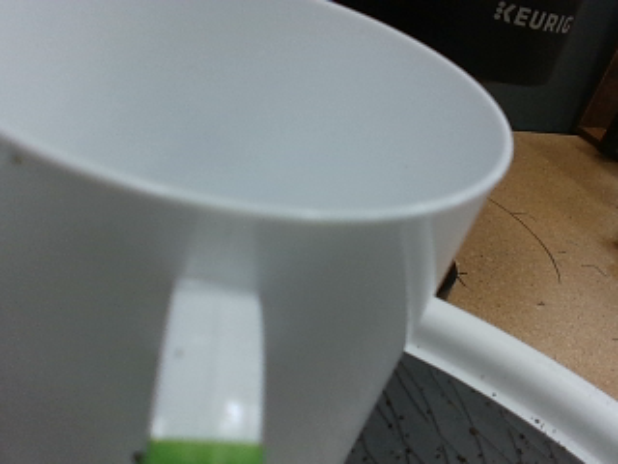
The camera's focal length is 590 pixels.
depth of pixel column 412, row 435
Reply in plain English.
From the viewpoint of this photo, pixel column 412, row 435 is 0.141 m away.
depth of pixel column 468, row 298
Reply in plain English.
From the viewpoint of this photo, pixel column 468, row 298 is 0.511 m away.
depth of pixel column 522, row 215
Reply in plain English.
From the viewpoint of this photo, pixel column 522, row 215 is 0.678 m away.
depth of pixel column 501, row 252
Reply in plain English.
From the viewpoint of this photo, pixel column 501, row 252 is 0.593 m away.
